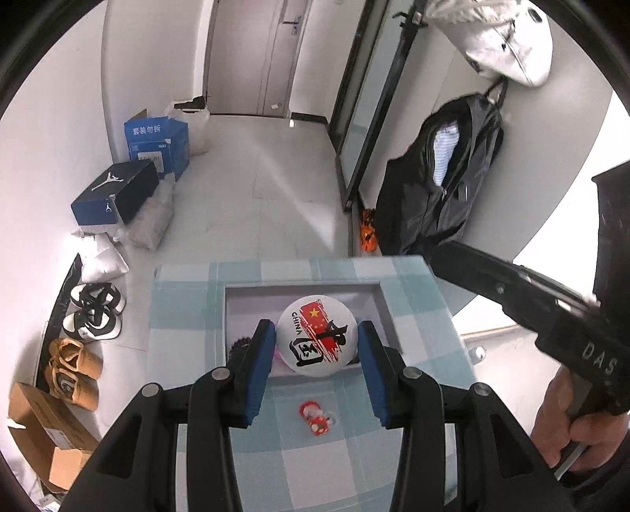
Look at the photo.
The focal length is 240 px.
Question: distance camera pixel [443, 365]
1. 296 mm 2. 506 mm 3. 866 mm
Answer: 1.

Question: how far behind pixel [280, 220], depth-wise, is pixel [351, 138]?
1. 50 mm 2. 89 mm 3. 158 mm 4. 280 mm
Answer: 3.

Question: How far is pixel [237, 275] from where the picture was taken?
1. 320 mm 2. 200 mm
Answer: 1.

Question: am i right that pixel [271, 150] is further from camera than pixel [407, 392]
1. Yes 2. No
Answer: 1.

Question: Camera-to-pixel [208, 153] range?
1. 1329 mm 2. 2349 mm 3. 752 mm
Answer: 1.

